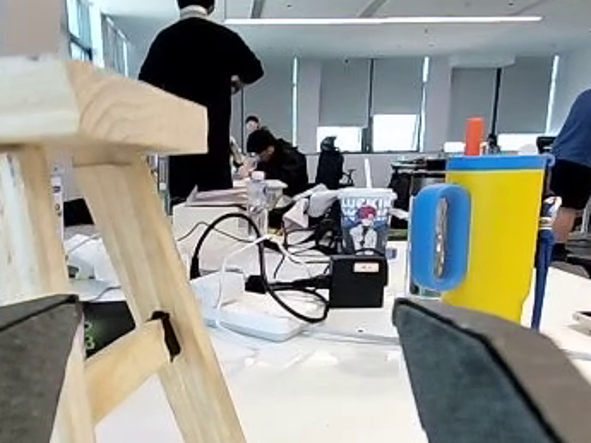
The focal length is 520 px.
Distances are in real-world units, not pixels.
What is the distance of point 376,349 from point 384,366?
0.155 ft

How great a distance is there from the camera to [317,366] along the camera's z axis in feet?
1.703

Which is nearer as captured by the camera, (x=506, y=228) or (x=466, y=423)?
(x=466, y=423)

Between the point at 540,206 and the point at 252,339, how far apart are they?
31.9 centimetres

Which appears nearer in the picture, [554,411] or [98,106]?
[554,411]

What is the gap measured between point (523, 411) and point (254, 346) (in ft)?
1.732

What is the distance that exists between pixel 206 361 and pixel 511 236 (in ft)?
1.078

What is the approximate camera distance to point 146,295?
280 millimetres

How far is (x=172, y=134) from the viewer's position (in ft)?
0.759

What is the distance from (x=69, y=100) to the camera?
15.2 cm

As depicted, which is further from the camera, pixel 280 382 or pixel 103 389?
pixel 280 382

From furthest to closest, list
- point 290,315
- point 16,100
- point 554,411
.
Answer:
point 290,315 → point 16,100 → point 554,411

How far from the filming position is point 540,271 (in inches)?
20.56

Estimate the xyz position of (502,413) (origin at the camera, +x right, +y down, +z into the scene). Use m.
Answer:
(0.025, 0.024, 0.066)

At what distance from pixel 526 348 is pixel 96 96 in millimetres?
144

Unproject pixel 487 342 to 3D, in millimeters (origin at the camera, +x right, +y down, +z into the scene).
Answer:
(26, 17, 73)

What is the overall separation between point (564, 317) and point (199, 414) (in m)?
0.563

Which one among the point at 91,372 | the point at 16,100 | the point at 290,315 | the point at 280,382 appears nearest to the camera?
the point at 16,100

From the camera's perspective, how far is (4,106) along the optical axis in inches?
6.03

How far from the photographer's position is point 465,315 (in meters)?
0.083

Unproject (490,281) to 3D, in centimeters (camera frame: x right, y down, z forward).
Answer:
(17.9, 5.7, 50.5)

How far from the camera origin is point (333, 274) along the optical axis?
0.732m

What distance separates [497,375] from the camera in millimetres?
68
